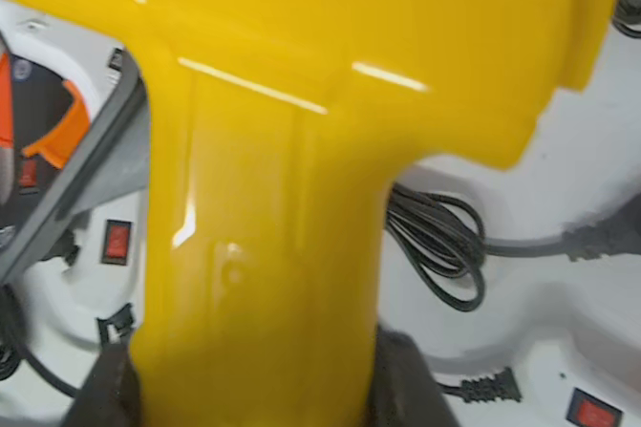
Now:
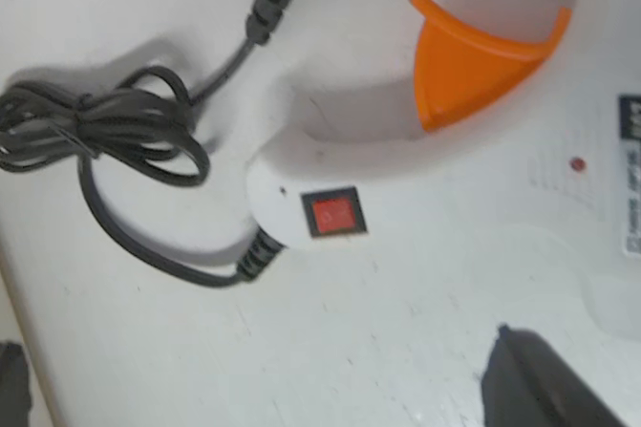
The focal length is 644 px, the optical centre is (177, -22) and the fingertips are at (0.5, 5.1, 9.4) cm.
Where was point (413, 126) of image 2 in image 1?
out of view
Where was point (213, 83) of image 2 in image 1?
[508, 248]
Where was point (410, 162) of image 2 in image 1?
out of view
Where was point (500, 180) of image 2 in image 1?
out of view
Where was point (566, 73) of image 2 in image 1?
out of view
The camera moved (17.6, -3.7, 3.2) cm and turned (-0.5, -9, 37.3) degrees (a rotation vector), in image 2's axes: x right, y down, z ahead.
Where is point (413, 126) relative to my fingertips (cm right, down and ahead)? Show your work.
In image 1: out of view, so can't triangulate
Depth ≈ 15.6 cm
Right of the camera ≈ 5.7 cm
Down from the camera ≈ 3.3 cm
Offset = (right, down, depth) − fingertips = (5.7, 3.3, 15.6) − (0.5, 5.1, 9.4) = (5.2, -1.8, 6.2) cm
Is that point where the fingertips would close? no
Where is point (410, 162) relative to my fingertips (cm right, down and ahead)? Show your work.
In image 1: out of view, so can't triangulate
Depth ≈ 15.1 cm
Right of the camera ≈ 5.5 cm
Down from the camera ≈ 4.0 cm
Offset = (right, down, depth) − fingertips = (5.5, 4.0, 15.1) − (0.5, 5.1, 9.4) = (5.0, -1.1, 5.7) cm
Is that point where the fingertips would close? no
